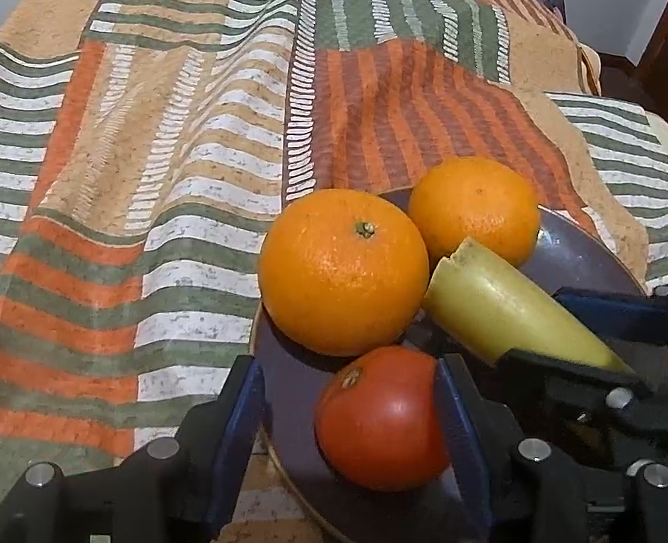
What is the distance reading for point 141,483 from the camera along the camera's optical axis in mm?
66

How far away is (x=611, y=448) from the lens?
8.9cm

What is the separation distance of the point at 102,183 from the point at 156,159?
0.040 meters

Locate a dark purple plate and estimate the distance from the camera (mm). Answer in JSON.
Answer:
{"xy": [294, 387], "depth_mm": 164}

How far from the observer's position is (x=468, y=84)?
1.065ft

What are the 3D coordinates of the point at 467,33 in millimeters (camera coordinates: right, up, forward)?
(123, 220, 346)

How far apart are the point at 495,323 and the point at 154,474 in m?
0.119

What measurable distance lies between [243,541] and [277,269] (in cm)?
10.1

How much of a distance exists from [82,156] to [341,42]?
0.221 m

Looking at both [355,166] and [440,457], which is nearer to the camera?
[440,457]

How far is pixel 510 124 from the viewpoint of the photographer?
0.283 metres

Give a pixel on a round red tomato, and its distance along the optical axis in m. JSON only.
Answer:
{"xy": [382, 420], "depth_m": 0.124}

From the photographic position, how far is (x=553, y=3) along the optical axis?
1078mm

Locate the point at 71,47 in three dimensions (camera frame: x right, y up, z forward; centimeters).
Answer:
(-21.5, 17.7, 27.0)

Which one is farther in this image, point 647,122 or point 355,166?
point 647,122

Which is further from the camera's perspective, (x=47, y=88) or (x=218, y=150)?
(x=47, y=88)

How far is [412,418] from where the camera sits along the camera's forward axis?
12.2 centimetres

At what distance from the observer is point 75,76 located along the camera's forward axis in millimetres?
262

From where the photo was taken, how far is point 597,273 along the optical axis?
19.9 cm
